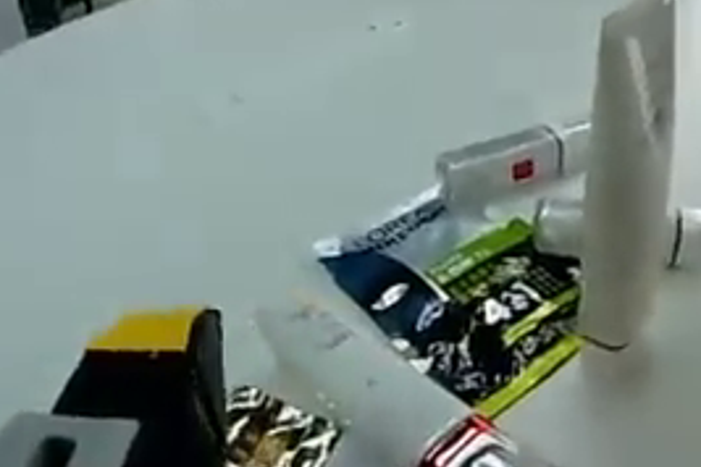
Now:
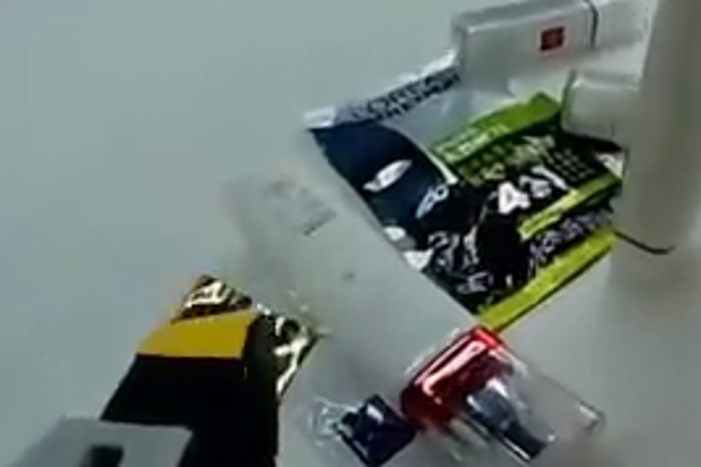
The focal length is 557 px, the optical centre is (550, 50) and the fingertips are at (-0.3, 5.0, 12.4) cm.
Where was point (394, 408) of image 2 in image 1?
out of view
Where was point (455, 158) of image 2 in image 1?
[446, 279]
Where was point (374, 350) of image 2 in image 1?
[392, 438]
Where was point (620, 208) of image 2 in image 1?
[582, 313]
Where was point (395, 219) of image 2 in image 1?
[399, 332]
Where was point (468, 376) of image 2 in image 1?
[467, 452]
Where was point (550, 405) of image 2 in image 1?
out of view
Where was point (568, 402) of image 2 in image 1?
out of view
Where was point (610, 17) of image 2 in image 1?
[574, 145]
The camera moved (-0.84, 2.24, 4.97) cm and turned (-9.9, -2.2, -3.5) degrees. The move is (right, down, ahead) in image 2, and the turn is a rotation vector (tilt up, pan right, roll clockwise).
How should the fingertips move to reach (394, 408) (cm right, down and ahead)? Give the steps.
In image 1: out of view, so can't triangulate
Depth: about 14.0 cm
Right of the camera: about -4.8 cm
Down from the camera: about 11.0 cm
Offset = (right, down, depth) - fingertips = (-4.8, 11.0, 14.0) - (-0.3, 5.0, 12.4) = (-4.5, 6.0, 1.6) cm
Would the fingertips close on that exact spot? no
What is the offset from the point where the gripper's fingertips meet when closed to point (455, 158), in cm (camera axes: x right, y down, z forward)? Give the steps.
In image 1: (446, 279)
Lens distortion: too large to triangulate
Depth: about 25.7 cm
Right of the camera: about -4.5 cm
Down from the camera: about 5.1 cm
Offset = (right, down, depth) - fingertips = (-4.5, 5.1, 25.7) - (-0.3, 5.0, 12.4) = (-4.2, 0.1, 13.3) cm
Would the fingertips close on that exact spot? no
